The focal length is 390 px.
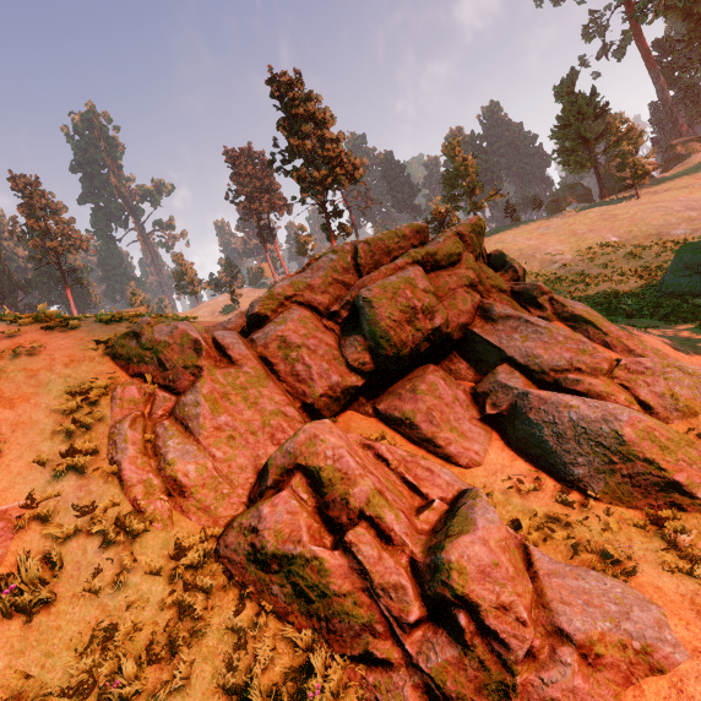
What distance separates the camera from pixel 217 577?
199 inches

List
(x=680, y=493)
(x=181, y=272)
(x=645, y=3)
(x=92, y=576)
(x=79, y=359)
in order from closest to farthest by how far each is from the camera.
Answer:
(x=92, y=576)
(x=680, y=493)
(x=79, y=359)
(x=645, y=3)
(x=181, y=272)

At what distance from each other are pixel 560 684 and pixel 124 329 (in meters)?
9.46

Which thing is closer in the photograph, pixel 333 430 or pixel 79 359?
pixel 333 430

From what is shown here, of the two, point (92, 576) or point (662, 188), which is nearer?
point (92, 576)

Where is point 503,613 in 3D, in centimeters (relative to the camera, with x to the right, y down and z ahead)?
(153, 265, 401)

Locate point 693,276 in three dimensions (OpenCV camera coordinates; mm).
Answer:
(17892, -3896, 20962)

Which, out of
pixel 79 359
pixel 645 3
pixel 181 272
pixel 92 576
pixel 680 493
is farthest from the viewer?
pixel 181 272

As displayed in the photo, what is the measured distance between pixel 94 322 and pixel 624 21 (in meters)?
91.1

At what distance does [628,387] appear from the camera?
747 centimetres

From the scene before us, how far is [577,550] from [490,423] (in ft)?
9.48

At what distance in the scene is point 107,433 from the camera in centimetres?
627

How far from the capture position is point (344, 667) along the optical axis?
4.40 metres

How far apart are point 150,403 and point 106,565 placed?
2749 mm

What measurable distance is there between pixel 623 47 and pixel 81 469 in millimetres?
92596

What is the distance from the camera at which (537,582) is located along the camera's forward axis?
463 cm

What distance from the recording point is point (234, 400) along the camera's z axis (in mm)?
6768

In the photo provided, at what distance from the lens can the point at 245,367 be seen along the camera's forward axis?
7204 mm

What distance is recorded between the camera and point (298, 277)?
8641 mm

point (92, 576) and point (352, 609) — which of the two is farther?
point (92, 576)

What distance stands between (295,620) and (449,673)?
176cm

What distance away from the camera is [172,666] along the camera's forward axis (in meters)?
4.31

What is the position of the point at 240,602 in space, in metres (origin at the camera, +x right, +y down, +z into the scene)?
(-1.36, 3.11, 4.84)
